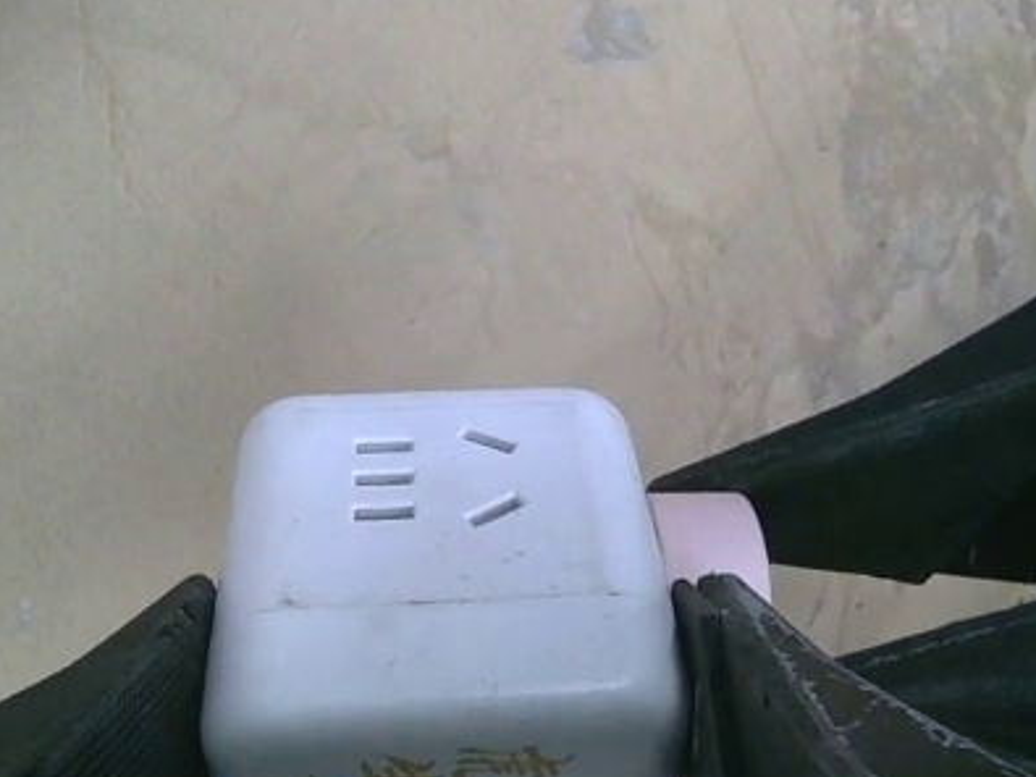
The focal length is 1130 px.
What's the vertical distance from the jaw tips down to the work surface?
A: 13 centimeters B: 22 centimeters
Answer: A
